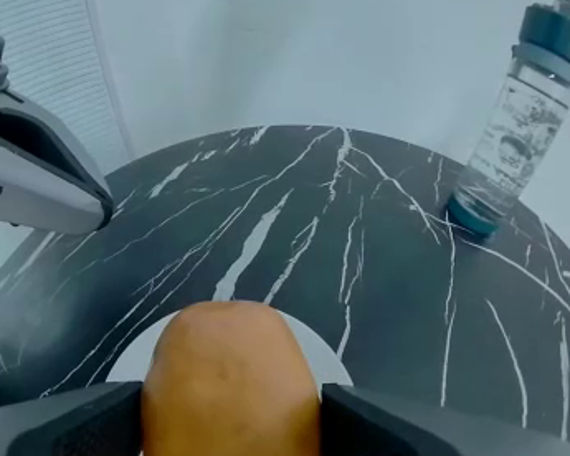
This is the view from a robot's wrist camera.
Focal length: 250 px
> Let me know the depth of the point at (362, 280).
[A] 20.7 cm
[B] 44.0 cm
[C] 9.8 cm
A
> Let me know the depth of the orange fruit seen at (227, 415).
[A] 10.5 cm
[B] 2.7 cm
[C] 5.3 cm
C
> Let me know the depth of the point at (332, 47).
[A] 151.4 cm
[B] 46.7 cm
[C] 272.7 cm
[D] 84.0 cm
B
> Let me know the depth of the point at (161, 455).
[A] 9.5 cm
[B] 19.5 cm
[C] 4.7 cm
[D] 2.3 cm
C
